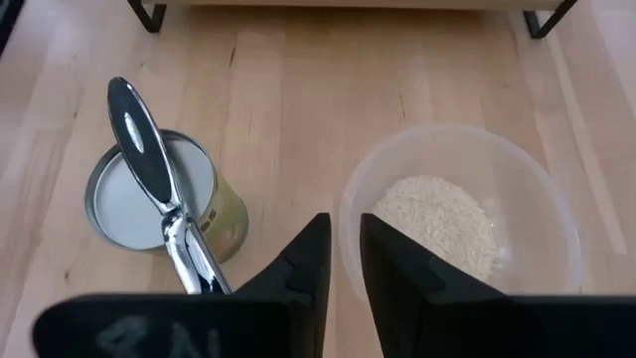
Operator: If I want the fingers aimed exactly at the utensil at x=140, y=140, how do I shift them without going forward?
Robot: left 0.102 meters / up 0.017 meters
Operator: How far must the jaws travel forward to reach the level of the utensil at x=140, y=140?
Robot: about 0.064 meters
